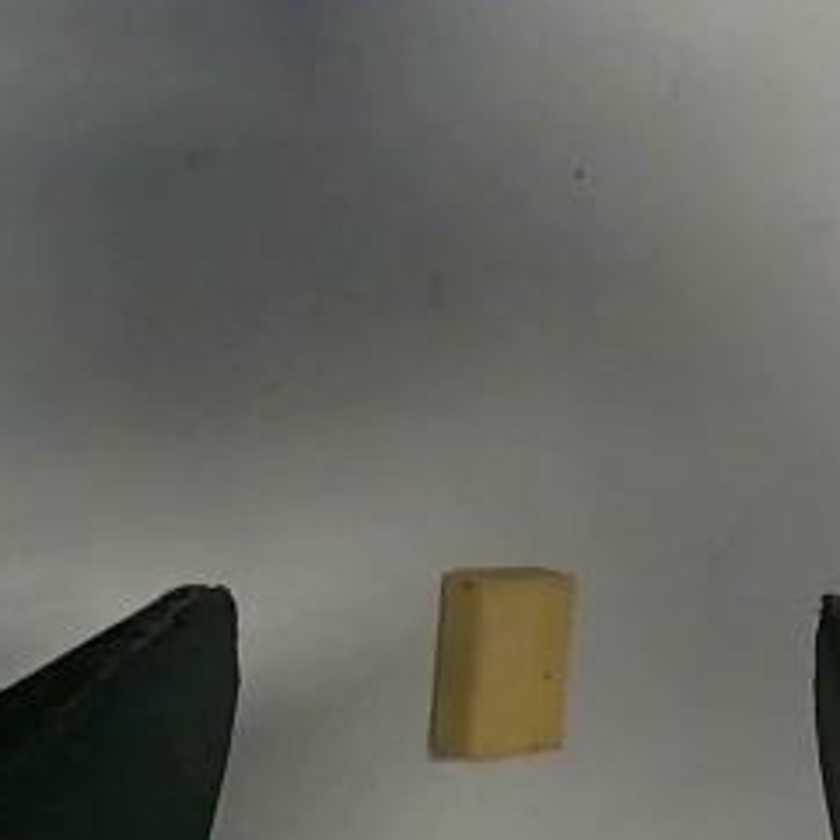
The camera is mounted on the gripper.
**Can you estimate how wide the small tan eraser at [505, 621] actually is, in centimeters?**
My estimate is 2.3cm.

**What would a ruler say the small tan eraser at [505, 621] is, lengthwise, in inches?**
I'd put the small tan eraser at [505, 621] at 1.3in.

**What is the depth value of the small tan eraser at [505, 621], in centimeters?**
About 24.2cm.

